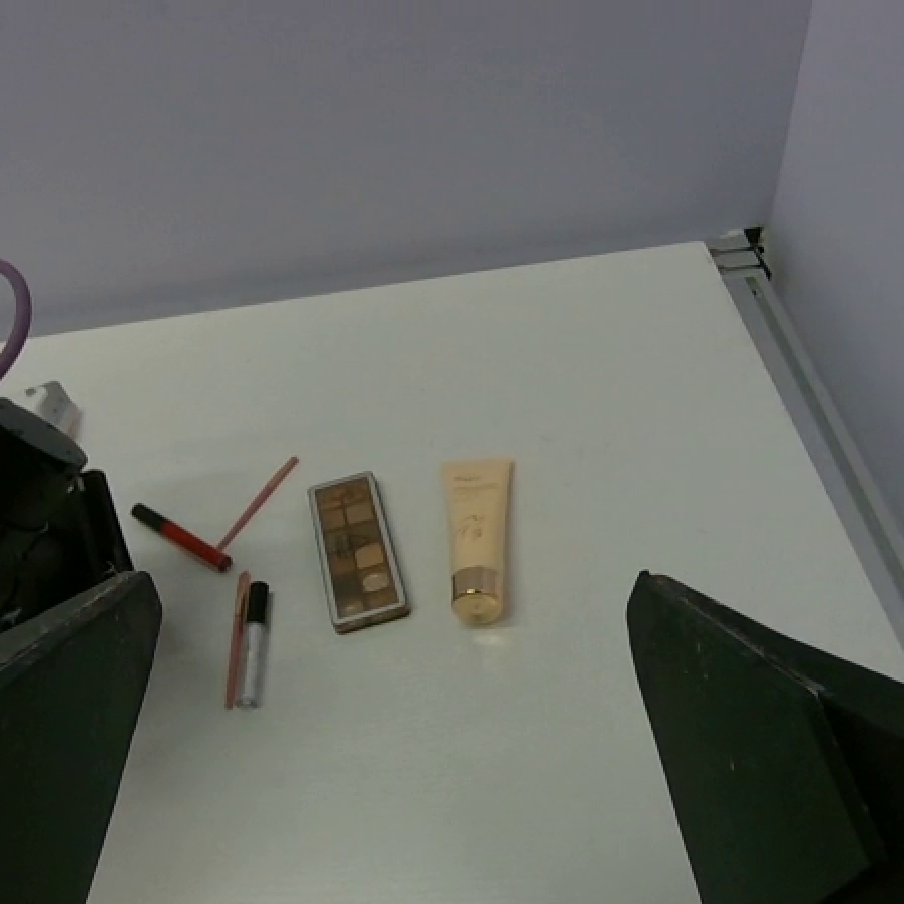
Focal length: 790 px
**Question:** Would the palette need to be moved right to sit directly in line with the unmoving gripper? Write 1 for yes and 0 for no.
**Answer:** 1

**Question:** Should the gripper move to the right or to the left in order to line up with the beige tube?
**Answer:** right

